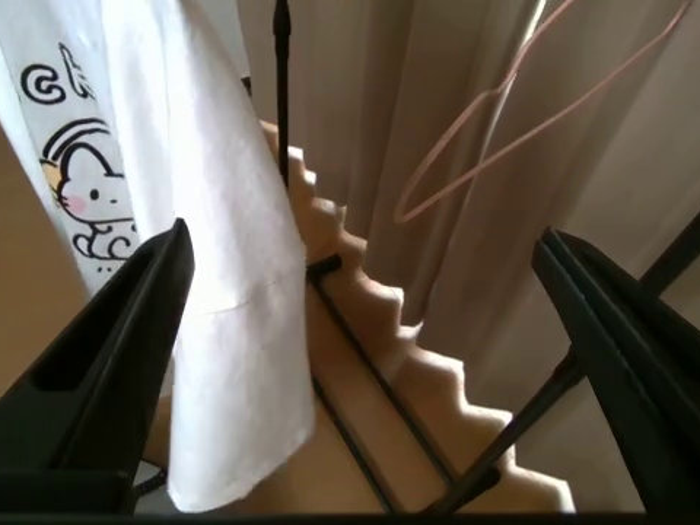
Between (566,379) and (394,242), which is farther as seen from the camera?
(394,242)

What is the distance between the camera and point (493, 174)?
93.9 cm

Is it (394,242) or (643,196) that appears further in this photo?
(394,242)

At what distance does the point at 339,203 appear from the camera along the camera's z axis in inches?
65.00

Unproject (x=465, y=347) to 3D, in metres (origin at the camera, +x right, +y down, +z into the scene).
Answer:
(0.318, 0.236, 1.294)

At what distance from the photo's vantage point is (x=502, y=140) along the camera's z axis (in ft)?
2.908

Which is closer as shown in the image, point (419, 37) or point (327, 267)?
point (419, 37)

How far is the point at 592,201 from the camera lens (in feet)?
2.473

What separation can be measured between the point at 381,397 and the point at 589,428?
1.739ft

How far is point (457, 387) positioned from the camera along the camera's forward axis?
4.452ft

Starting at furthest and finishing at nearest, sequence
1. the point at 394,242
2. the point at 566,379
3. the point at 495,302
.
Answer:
1. the point at 394,242
2. the point at 495,302
3. the point at 566,379

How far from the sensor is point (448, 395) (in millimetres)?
1338

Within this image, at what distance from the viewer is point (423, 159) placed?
1.088 meters

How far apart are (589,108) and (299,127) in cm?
103.5

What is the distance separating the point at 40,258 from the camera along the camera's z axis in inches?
56.82

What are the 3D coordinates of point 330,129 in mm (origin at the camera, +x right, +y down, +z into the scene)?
(-59, -401, 1413)

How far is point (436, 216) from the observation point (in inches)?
45.62

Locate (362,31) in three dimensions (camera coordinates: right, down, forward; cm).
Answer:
(2.9, -52.8, 106.8)

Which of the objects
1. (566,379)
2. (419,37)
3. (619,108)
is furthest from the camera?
(419,37)

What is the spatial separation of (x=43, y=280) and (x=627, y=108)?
1.547 metres

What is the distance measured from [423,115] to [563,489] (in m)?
0.976

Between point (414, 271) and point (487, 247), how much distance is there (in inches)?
13.86

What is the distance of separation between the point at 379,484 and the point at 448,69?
0.972m
